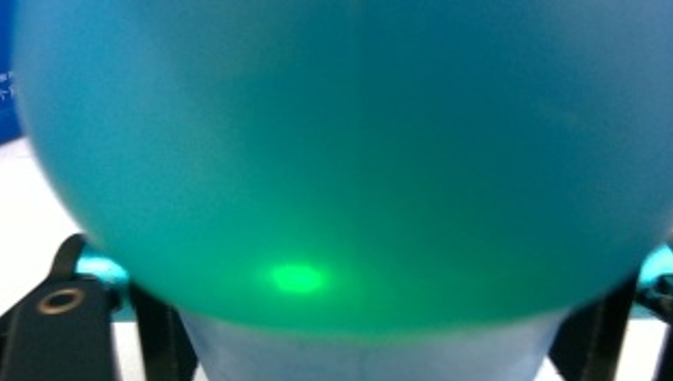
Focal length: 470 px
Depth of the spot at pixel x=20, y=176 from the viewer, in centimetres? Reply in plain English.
It's about 23.9 centimeters away.
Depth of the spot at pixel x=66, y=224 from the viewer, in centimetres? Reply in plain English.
It's about 21.8 centimeters away.
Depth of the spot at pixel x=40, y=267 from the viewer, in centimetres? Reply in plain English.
It's about 20.3 centimeters away.
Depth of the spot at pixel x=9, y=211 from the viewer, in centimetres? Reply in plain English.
It's about 22.5 centimeters away.
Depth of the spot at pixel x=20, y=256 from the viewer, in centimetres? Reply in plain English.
It's about 20.7 centimeters away.
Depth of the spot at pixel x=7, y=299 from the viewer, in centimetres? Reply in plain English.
It's about 19.4 centimeters away.
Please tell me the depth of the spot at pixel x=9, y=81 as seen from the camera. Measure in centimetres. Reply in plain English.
It's about 23.4 centimeters away.
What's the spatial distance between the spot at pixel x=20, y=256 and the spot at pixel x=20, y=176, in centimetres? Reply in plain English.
5.5 centimeters or so.
